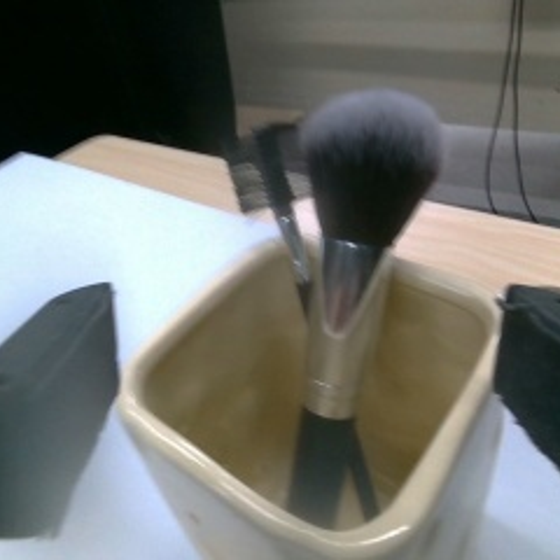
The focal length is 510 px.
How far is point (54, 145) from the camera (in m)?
1.210
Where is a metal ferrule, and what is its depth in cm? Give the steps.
Position in the image: (355, 271)
Endpoints: (309, 324), (376, 336)
Span in pixels = sqrt((376 - 309)^2 + (336 - 324)^2) = 68 px
True span: about 1.8 cm
Distance from the camera = focal length * true span / span in pixels = 510 * 1.8 / 68 = 13.5 cm
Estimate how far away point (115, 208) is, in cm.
42.8
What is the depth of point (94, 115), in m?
1.299
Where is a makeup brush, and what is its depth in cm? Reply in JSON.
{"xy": [369, 134], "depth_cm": 11.8}
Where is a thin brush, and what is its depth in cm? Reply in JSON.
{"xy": [269, 183], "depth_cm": 15.4}
